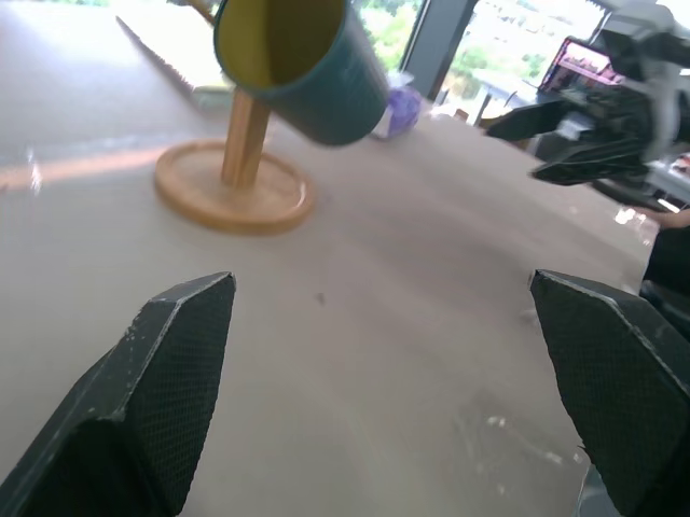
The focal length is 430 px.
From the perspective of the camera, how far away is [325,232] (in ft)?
1.09

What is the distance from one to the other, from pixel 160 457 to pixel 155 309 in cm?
2.3

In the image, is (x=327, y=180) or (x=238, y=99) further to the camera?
(x=327, y=180)

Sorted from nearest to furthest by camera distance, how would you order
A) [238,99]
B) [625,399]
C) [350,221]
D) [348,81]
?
[625,399]
[348,81]
[238,99]
[350,221]

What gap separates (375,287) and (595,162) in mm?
211

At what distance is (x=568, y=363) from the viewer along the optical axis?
0.08 metres

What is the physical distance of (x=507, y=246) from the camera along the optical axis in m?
0.41

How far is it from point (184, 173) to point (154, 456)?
28.8 centimetres

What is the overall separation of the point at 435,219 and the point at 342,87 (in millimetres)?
196

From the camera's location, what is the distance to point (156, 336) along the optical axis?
65mm

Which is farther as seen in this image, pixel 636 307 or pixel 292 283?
pixel 292 283

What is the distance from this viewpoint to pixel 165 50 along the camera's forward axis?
1.636 feet

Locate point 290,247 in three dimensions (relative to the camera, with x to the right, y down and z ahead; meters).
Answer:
(-0.039, -0.009, 0.303)

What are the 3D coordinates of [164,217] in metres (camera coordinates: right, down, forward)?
(-0.122, -0.029, 0.284)

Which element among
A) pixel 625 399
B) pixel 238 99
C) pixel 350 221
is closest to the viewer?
pixel 625 399

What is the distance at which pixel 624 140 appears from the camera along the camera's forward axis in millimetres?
328

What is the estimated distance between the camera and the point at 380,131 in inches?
20.98

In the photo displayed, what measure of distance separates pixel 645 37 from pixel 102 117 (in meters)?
0.43

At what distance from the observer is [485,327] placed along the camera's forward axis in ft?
0.97

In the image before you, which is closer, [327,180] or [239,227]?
[239,227]

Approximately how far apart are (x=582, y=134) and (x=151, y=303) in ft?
1.25

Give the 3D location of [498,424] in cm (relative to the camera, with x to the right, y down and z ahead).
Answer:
(8.3, 8.9, 22.7)

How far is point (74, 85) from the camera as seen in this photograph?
39.7 centimetres
